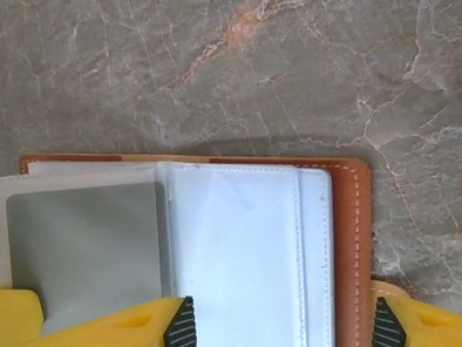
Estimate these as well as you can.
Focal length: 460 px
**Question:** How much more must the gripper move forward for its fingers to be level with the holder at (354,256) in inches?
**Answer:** 2.0

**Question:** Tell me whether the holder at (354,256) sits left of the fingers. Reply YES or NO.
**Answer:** NO

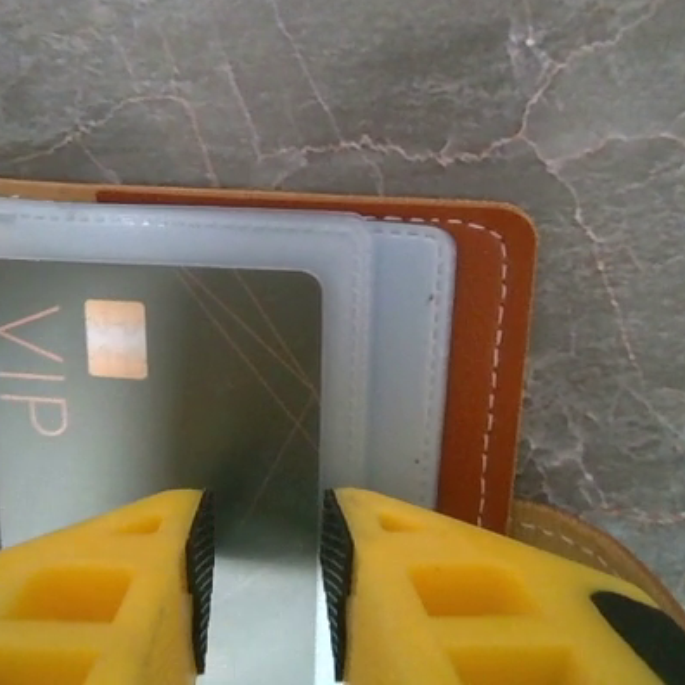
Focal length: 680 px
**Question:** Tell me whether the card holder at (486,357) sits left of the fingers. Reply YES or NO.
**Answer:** NO

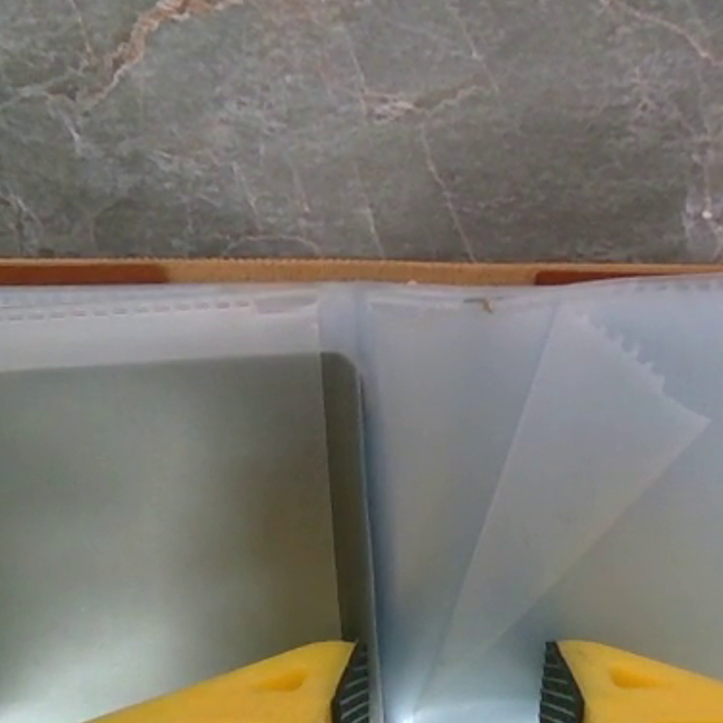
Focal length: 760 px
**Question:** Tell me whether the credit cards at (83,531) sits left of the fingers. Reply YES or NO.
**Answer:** YES

